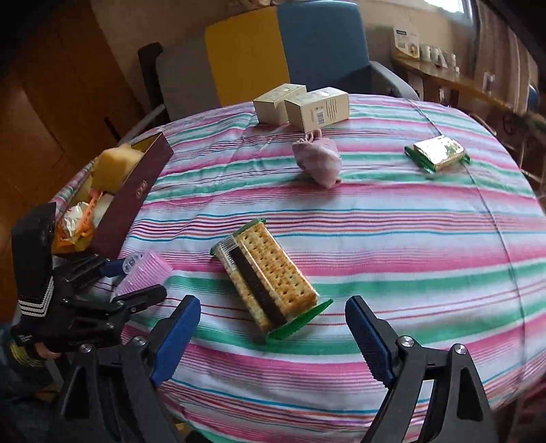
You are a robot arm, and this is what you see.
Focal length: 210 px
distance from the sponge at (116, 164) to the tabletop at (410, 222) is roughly 38.0 centimeters
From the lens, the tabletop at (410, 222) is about 17.1 centimeters away.
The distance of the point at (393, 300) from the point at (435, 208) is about 11.8 centimeters.
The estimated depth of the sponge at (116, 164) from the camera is 23.2 centimeters.
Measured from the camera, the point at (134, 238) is 24.1 centimeters away.
